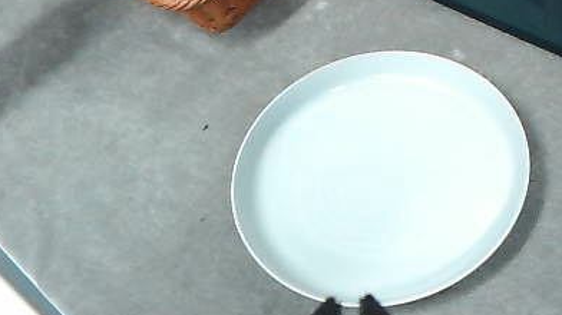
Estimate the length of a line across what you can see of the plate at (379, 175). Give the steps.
Real size ≈ 18.4 cm
Edge pixels: (231, 178), (528, 178)
Size in the image = 528 - 231 = 297 px
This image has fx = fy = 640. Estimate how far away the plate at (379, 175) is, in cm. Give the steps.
Distance from the camera = focal length * real size / size in the image = 640 * 18.4 / 297 = 39.6 cm
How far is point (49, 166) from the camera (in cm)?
48.1
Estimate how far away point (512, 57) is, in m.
0.444
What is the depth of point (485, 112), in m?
0.415
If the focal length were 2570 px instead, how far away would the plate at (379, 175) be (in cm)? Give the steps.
Distance from the camera = focal length * real size / size in the image = 2570 * 18.4 / 297 = 159.2 cm
